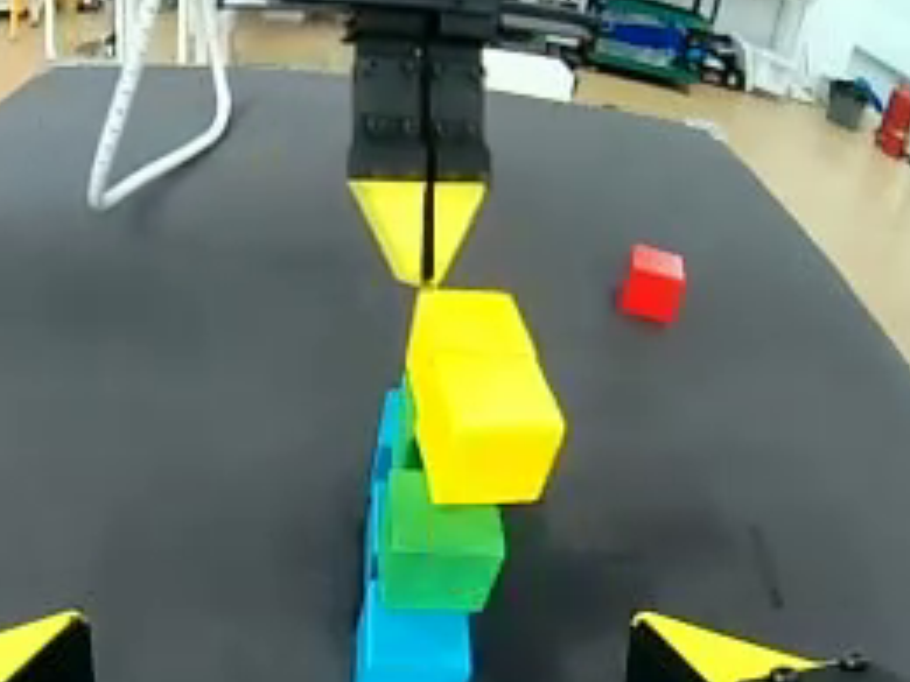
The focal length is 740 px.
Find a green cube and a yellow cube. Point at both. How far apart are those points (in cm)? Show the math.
Green cube: at (439, 550), depth ~ 18.6 cm
Yellow cube: at (491, 428), depth ~ 18.1 cm
Gap across the image ~ 3.4 cm
Depth gap = 18.6 - 18.1 = 0.5 cm
Distance = sqrt(gap across the image**2 + depth gap**2) = sqrt(3.4**2 + 0.5**2) = 3.4 cm
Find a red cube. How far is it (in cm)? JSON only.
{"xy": [656, 271], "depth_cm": 37.6}
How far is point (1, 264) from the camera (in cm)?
36.9
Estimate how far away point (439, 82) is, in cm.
24.2
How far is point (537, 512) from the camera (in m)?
0.28
